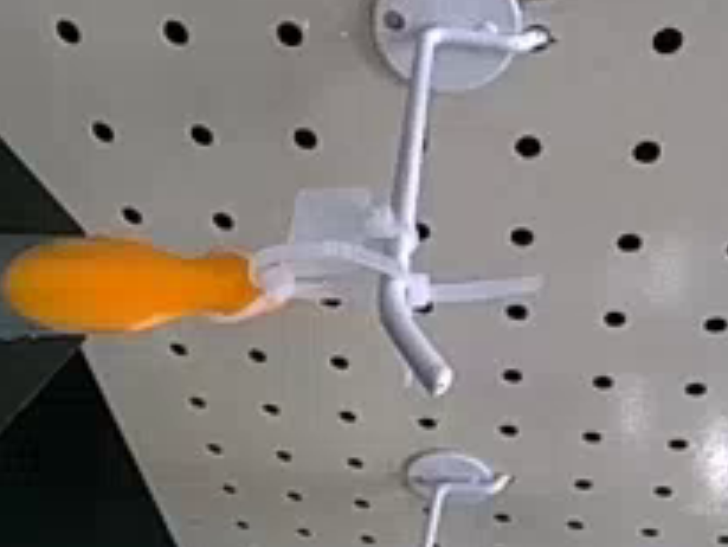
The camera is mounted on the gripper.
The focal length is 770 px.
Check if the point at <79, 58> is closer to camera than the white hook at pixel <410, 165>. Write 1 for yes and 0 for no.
0
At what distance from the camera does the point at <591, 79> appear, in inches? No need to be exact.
7 in
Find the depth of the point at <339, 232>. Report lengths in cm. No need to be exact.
12 cm
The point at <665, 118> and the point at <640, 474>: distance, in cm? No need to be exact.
15 cm
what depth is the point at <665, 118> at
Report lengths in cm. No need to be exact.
18 cm
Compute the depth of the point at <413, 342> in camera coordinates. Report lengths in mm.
107 mm
